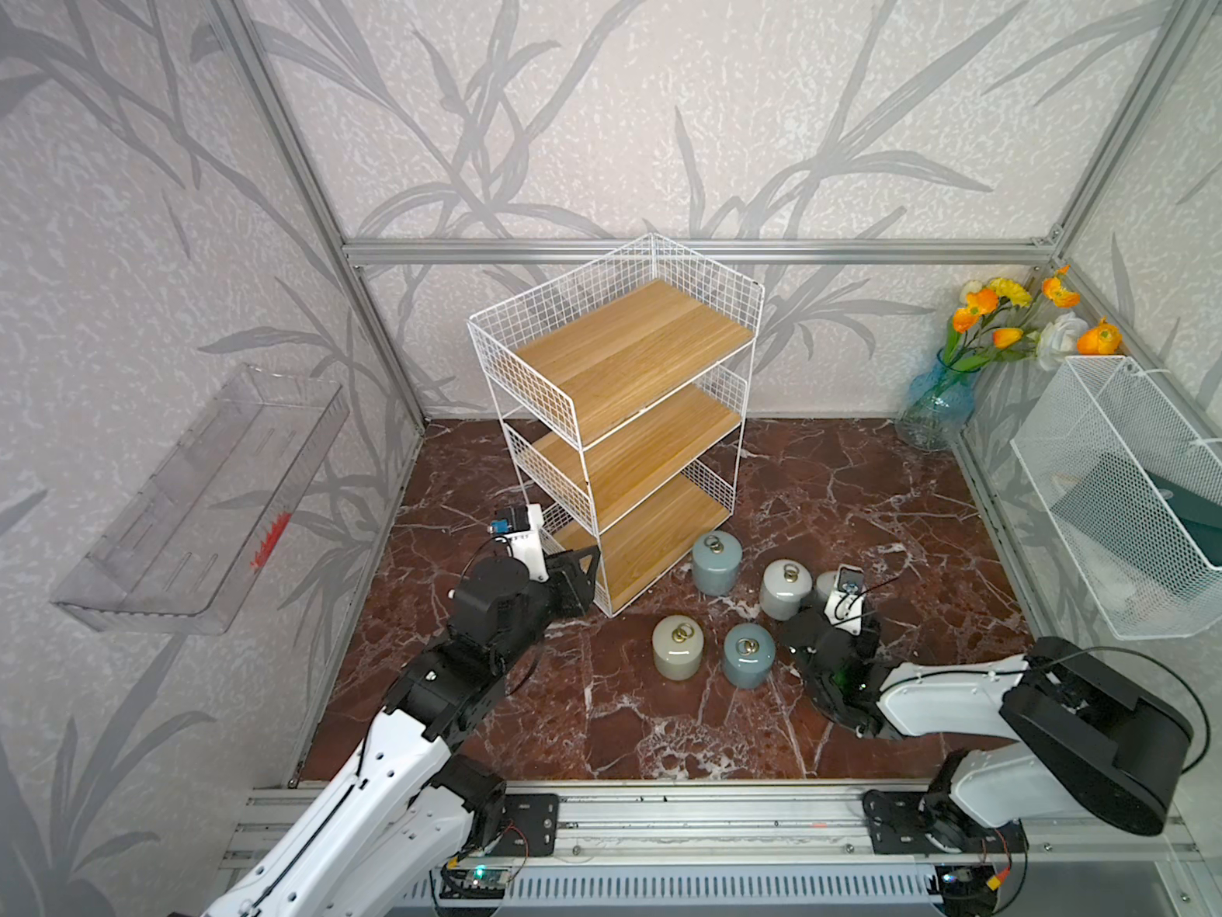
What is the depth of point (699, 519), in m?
1.057
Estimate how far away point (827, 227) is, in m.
0.958
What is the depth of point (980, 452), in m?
1.226
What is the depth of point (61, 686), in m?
0.544
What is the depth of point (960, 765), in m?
0.662
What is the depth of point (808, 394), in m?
1.245
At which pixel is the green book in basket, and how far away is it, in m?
(1157, 510), 0.640 m
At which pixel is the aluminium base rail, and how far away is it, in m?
(604, 828), 0.763 m
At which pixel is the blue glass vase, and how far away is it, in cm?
(939, 408), 111.1 cm
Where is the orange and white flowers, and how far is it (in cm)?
(1060, 335), 85.8 cm
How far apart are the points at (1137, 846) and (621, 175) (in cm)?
117.0
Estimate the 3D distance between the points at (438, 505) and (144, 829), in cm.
58.4
